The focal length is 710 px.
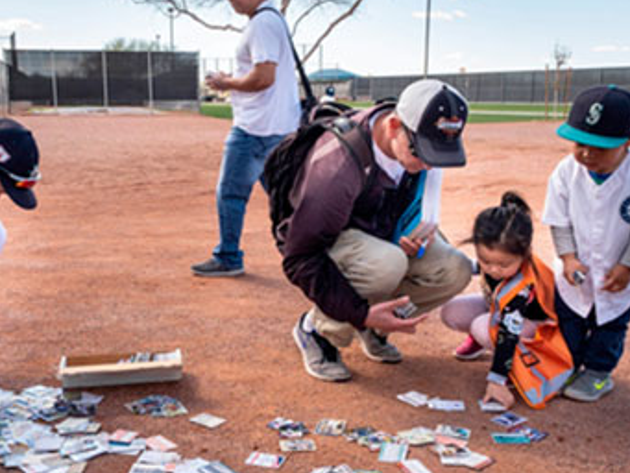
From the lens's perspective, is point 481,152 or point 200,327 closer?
point 200,327

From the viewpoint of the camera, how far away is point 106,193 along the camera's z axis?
7.87 metres

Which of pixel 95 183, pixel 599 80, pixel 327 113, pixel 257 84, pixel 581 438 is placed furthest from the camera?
pixel 599 80

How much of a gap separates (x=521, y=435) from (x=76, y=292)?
2.63 m

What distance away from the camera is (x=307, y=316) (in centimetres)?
323

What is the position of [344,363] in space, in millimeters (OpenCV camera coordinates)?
(130, 578, 3280)

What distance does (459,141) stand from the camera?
8.51 ft

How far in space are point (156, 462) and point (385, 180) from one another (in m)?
1.39

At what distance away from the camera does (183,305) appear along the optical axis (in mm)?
3947

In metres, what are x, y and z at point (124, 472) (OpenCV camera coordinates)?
(-0.62, 0.76, 2.27)

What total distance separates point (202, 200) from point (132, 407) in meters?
5.01

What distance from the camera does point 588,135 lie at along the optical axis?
277 cm

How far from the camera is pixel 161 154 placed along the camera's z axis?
11.9 m

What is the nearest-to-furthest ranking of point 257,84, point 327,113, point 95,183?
point 327,113
point 257,84
point 95,183

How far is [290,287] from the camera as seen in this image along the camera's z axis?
14.3 ft

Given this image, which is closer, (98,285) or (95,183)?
(98,285)

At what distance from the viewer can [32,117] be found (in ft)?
87.7

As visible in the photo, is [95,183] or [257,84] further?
[95,183]

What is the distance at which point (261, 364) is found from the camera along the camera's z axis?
318 cm

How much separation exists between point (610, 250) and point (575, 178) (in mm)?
324

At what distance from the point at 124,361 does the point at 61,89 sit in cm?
3253

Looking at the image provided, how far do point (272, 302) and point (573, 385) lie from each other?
1688 millimetres

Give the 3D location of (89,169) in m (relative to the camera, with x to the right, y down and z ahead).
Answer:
(-3.20, -0.96, 9.81)
